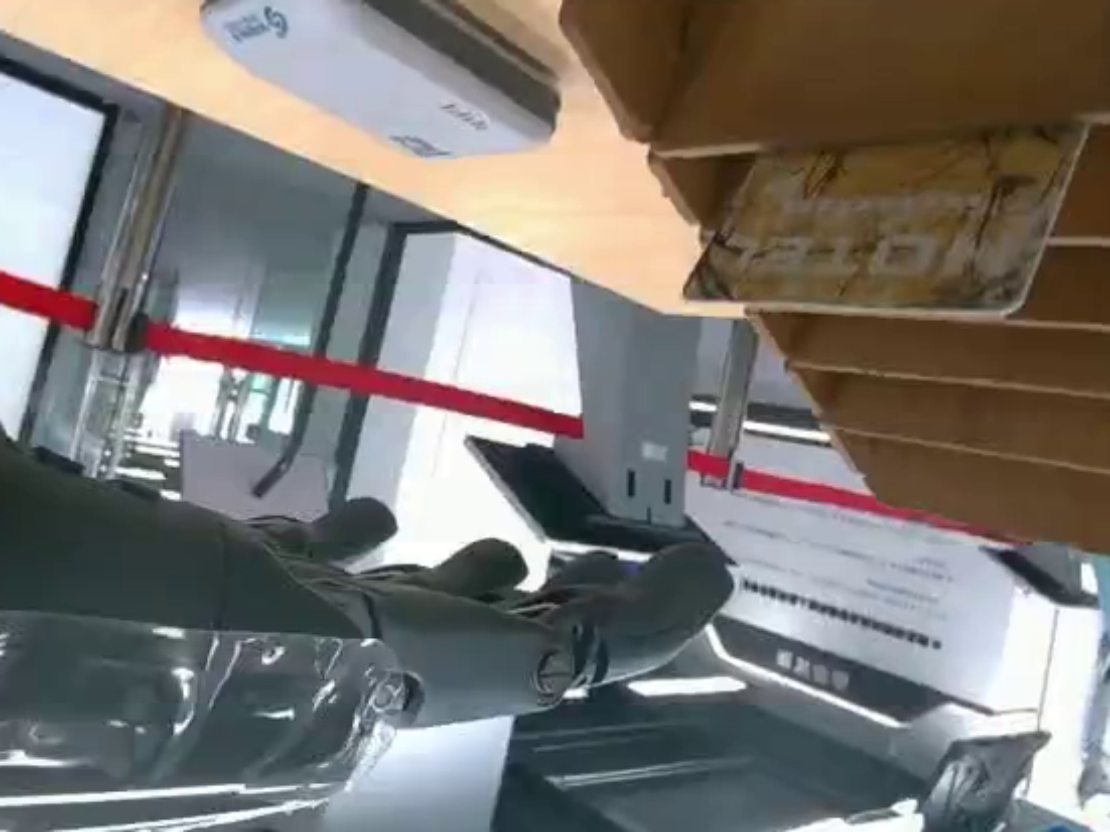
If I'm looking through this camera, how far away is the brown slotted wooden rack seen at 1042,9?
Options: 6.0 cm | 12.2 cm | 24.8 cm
12.2 cm

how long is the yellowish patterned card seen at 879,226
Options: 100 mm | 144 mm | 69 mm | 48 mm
48 mm

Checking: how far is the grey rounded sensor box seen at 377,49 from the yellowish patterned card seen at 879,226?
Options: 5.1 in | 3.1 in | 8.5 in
8.5 in

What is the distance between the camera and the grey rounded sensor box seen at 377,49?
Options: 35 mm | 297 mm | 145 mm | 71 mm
297 mm

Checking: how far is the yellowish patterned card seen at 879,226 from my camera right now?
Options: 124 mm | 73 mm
124 mm

